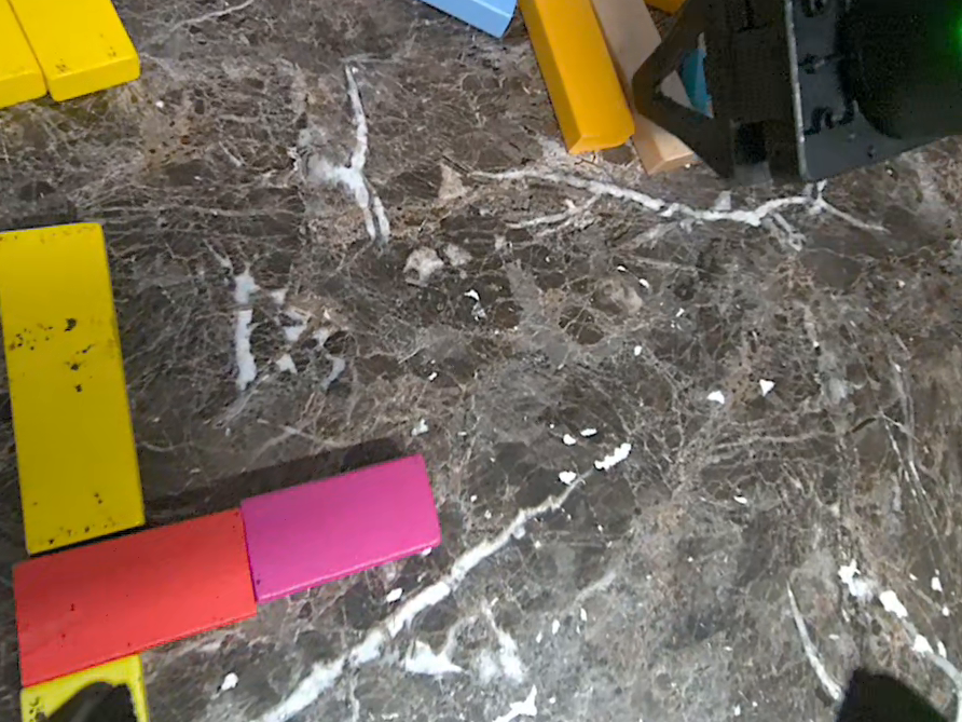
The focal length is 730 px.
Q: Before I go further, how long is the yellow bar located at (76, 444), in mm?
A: around 88 millimeters
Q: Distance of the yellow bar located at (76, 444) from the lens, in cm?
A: around 21.0 centimeters
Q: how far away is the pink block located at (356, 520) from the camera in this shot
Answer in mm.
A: around 230 millimeters
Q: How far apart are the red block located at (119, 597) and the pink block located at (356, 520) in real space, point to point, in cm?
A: around 6.8 centimeters
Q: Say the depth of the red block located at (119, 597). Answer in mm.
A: around 202 millimeters
